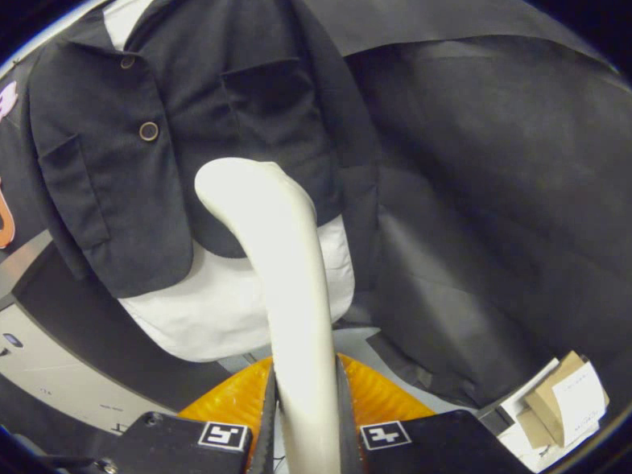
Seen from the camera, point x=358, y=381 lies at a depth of 10.0 cm.
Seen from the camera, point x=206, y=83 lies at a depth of 17.8 cm.
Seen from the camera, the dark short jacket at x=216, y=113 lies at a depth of 19.7 cm.
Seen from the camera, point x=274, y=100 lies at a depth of 21.4 cm.
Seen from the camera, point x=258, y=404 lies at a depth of 8.2 cm.
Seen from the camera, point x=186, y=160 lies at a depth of 20.4 cm.
